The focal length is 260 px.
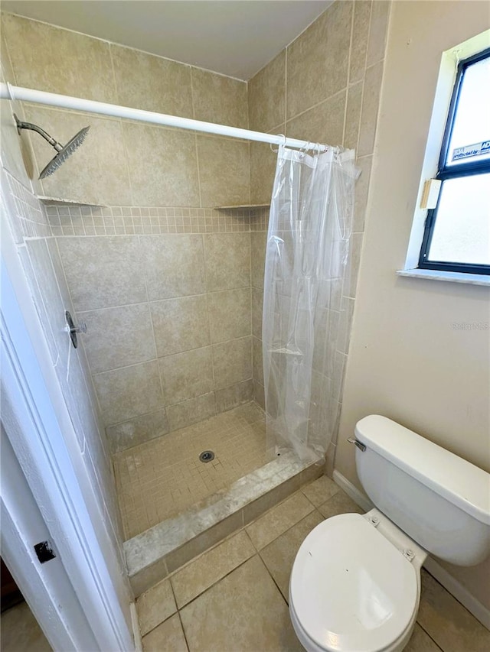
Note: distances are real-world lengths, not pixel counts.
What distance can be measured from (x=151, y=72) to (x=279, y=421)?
1957mm

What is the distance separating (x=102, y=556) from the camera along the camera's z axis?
0.65 metres

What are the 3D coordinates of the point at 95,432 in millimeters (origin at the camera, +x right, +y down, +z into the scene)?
(-639, 454, 1121)

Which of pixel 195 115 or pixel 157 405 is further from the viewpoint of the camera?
pixel 157 405

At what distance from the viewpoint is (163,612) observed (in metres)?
1.04

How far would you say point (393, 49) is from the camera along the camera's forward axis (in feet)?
2.89

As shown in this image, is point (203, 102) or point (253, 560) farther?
point (203, 102)

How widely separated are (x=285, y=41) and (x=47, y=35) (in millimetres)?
1034

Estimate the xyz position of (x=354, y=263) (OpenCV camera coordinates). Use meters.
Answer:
(0.49, -0.28, 1.16)

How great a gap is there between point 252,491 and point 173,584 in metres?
0.48

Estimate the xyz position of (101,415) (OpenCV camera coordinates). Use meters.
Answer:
(-0.88, 0.55, 1.61)

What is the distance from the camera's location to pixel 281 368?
4.63 feet

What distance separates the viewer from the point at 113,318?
1523 mm

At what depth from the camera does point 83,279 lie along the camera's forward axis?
4.59ft

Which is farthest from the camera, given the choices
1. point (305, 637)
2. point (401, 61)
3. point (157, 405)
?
point (157, 405)

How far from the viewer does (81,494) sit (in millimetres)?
575

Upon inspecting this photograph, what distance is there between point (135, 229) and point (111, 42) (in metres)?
0.81

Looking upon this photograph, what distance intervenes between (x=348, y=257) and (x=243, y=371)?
4.05 feet

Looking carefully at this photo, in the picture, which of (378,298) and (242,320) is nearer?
(378,298)

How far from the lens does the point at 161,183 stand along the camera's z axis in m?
1.47

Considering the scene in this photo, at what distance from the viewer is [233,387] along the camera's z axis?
2082mm

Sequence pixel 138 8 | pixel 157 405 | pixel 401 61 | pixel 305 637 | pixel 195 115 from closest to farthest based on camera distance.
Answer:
pixel 305 637, pixel 401 61, pixel 138 8, pixel 195 115, pixel 157 405

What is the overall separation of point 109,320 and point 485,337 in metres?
1.68
